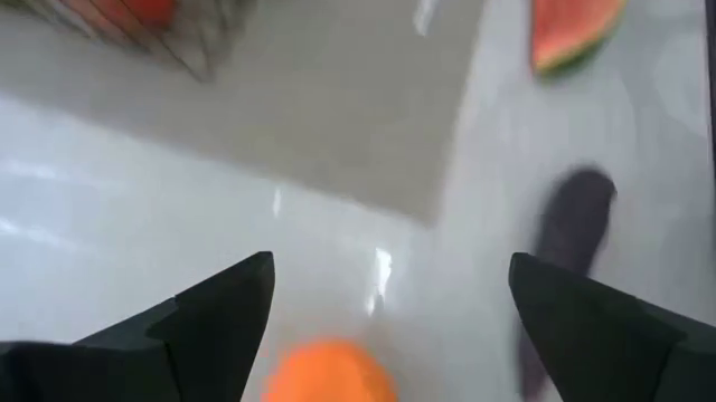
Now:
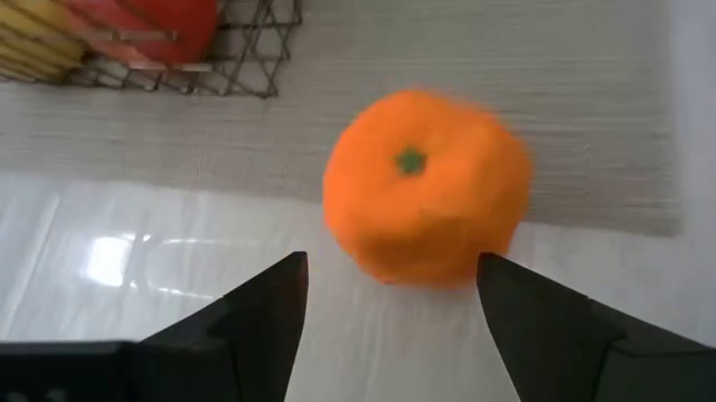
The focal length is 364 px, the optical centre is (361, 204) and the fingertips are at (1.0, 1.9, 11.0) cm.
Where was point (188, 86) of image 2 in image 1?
[132, 47]
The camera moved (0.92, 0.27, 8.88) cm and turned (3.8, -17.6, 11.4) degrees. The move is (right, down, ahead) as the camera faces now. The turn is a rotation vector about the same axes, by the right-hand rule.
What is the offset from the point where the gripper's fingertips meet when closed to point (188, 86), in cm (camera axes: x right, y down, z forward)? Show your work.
In image 1: (132, 47)
Lens distortion: small
With the camera's turn undone = (132, 47) rotated by (-3.8, 17.6, -11.4) degrees = (250, 124)
Shift in x = 250 - 188 = 62 px
Pixels from centre = 250 - 361 = -111 px
Depth = (focal length * move right - pixels from centre * move ahead) / shift = (364 * 0.92 - (-111) * 8.88) / 62 = (334.88 - (-985.68)) / 62 = 1320.56 / 62 = 21.3 cm
Right of the camera = (x - centre x) * depth / focal length = (188 - 361) * 21.3 / 364 = -10.1 cm
Down from the camera = (y - centre y) * depth / focal length = (86 - 204) * 21.3 / 364 = -6.9 cm
Offset = (right, down, depth) - fingertips = (-10.1, -6.9, 21.3) - (1.0, 1.9, 11.0) = (-11.1, -8.8, 10.3) cm
Would closing now pinch that exact spot? no
